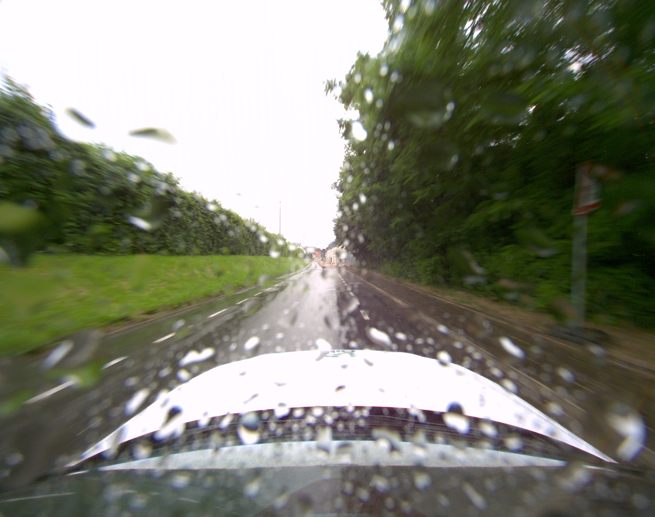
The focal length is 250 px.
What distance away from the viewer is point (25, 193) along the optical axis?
6835 millimetres

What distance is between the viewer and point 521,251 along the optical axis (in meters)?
5.78

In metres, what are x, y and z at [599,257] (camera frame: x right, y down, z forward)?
(5.23, 0.01, 4.80)

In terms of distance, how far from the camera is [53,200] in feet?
23.8

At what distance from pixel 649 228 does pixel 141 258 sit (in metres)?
14.4

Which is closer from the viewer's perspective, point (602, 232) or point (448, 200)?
point (602, 232)

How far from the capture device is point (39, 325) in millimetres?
4352

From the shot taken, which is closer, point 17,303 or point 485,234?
point 17,303

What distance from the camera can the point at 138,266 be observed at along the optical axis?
28.4 ft

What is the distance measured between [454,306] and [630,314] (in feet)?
10.6

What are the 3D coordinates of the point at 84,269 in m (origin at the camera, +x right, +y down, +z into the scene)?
(-6.92, 0.34, 6.83)

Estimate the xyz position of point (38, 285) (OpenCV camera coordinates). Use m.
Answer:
(-6.50, 0.61, 5.43)

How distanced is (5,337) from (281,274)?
20.3m

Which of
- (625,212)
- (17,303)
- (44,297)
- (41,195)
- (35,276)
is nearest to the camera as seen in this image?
(625,212)

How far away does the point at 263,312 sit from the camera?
7.08 meters

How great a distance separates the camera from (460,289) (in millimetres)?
9358

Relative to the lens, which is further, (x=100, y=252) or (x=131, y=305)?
(x=100, y=252)

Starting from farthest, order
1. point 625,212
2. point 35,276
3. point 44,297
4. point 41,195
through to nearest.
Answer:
1. point 41,195
2. point 35,276
3. point 44,297
4. point 625,212

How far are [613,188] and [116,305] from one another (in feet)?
34.0

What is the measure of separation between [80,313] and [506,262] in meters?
9.70

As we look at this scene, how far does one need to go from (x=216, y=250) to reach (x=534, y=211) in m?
18.2

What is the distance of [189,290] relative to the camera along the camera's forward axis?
9.03m

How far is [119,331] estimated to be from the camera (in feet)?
18.0
